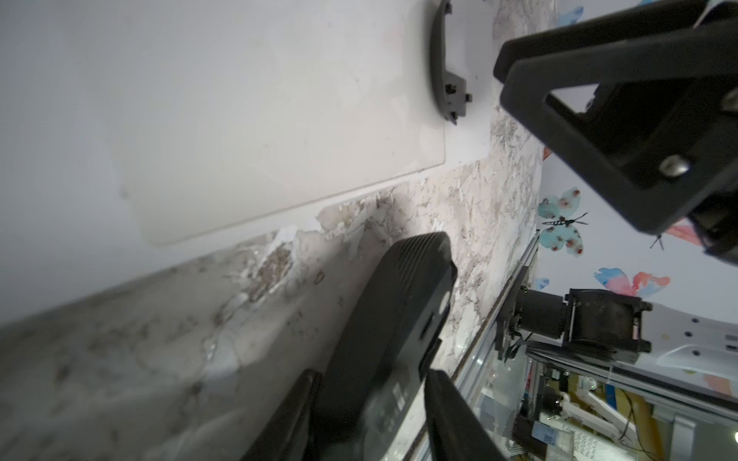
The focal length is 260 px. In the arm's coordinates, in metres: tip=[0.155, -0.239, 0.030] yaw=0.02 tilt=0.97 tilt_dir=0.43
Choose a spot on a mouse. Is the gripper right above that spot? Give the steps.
Mouse: at (399, 304)
Going straight down, the gripper lands at: (372, 381)
Error right in the image ~ 0.003 m
Error up in the image ~ 0.029 m
Image right, in the arm's axes = (cos(yaw), sin(yaw)) = (cos(0.02), sin(0.02)) = (1.000, 0.020)
Image up, in the arm's axes = (-sin(yaw), cos(yaw)) = (-0.020, 1.000)
Move = error right * image right + error up * image up = 0.003 * (1.000, 0.020) + 0.029 * (-0.020, 1.000) = (0.002, 0.029) m
Target = tip + move = (0.155, -0.239) + (0.002, 0.029) = (0.157, -0.210) m
Length of the move = sqrt(0.002**2 + 0.029**2) = 0.029 m
Lined up (within 0.02 m)? 0.029 >= 0.02, so no
